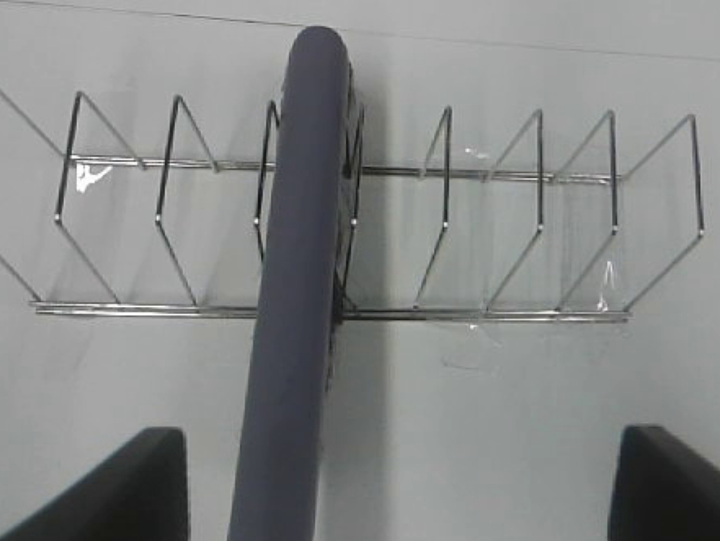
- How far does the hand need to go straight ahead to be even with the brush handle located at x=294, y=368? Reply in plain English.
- In the gripper's forward direction, the gap from the tips to the brush handle located at x=294, y=368 measures 154 mm.
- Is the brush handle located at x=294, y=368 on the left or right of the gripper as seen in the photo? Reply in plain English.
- To center on the brush handle located at x=294, y=368, the arm must translate left.
